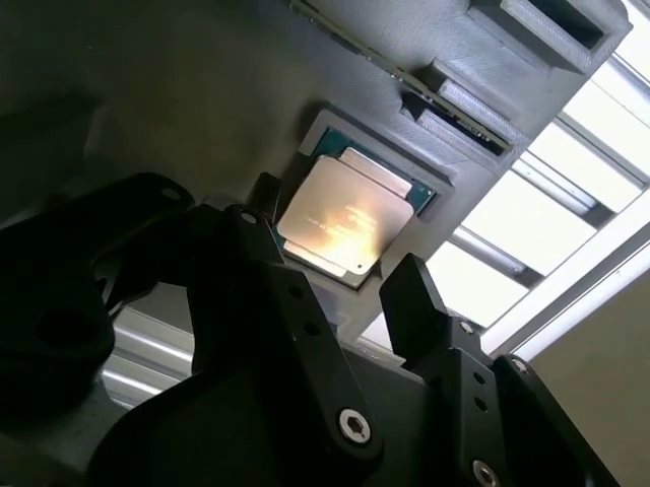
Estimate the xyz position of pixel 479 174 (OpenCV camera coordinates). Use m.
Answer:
(0.060, -0.027, 0.155)

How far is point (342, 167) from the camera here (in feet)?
0.46

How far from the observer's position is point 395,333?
0.13 metres

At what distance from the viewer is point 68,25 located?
13.2cm

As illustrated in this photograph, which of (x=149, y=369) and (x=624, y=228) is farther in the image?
(x=149, y=369)

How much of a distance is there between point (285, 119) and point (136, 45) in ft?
0.18

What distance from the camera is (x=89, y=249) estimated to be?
74 mm

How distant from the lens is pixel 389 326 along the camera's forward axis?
0.448ft

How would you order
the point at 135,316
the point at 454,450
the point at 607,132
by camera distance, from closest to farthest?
the point at 454,450 → the point at 607,132 → the point at 135,316

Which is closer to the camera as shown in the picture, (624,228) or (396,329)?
(396,329)

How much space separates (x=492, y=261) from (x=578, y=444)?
109 millimetres

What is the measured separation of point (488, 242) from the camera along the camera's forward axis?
0.18m

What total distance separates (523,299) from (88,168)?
0.20 m

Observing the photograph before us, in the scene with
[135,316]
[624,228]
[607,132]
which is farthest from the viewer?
[135,316]

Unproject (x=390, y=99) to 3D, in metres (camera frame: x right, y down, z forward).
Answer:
(0.023, -0.051, 0.142)

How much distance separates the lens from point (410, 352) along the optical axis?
4.76 inches

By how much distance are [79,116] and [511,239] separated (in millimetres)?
180

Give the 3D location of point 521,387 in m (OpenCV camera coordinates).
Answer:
(0.050, 0.036, 0.100)

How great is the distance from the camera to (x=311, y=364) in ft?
0.22

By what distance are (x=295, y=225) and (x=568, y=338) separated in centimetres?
16.8

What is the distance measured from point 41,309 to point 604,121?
185 millimetres

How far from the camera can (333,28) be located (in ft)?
0.42

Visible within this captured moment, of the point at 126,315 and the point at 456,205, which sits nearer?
the point at 456,205
